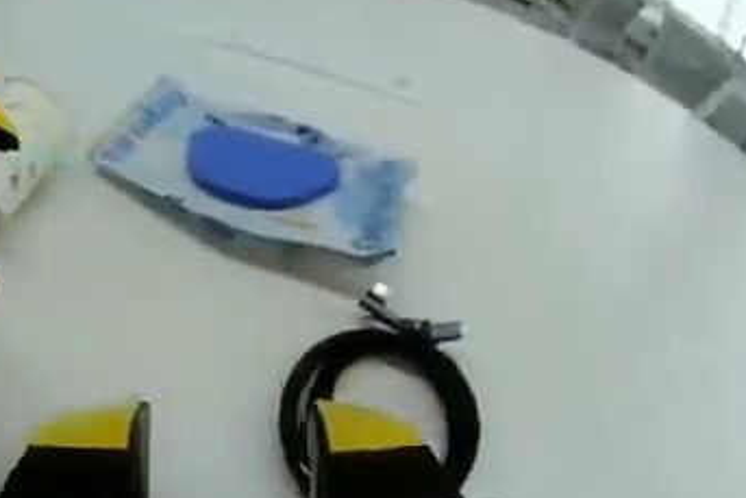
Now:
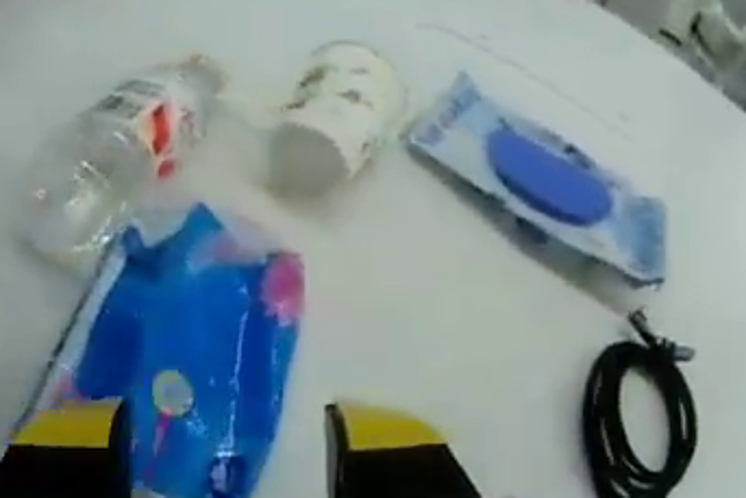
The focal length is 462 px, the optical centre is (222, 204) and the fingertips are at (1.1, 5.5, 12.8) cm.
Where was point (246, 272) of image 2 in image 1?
out of view
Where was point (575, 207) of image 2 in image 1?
[283, 191]
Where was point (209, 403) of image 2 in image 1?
out of view
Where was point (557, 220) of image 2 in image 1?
[257, 209]
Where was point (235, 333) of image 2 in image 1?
out of view
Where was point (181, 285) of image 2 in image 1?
out of view
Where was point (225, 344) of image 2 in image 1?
out of view
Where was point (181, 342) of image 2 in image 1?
out of view
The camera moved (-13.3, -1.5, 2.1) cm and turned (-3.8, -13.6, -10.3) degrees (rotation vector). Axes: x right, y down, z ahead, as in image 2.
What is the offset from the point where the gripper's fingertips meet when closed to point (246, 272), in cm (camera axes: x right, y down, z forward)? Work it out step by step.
In image 1: out of view, so can't triangulate
Depth by eye ≈ 21.6 cm
Right of the camera = (x - centre x) · depth / focal length = (246 - 222) · 21.6 / 462 = 1.1 cm
Down from the camera = (y - centre y) · depth / focal length = (272 - 204) · 21.6 / 462 = 3.2 cm
Offset = (right, down, depth) - fingertips = (1.1, 3.2, 21.6) - (1.1, 5.5, 12.8) = (0.0, -2.3, 8.8) cm
Between the fingers? no
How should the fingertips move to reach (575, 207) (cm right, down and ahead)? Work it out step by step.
In image 1: (283, 191)
Lens distortion: too large to triangulate
Depth by eye ≈ 24.6 cm
Right of the camera ≈ 23.9 cm
Down from the camera ≈ 0.2 cm
Offset = (right, down, depth) - fingertips = (23.9, 0.2, 24.6) - (1.1, 5.5, 12.8) = (22.8, -5.3, 11.8) cm
Between the fingers? no
